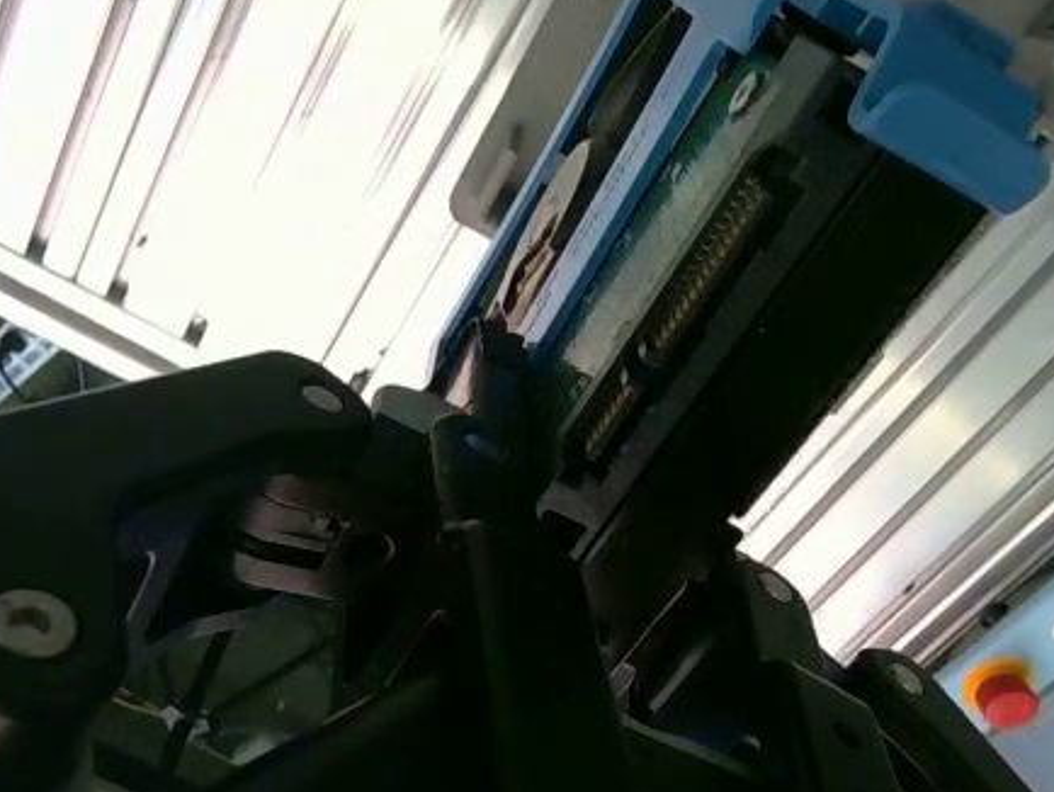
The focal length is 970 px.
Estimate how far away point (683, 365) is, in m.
0.113
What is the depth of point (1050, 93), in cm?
39.4
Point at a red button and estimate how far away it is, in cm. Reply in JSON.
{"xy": [1006, 698], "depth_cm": 49.7}
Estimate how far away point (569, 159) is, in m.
0.197
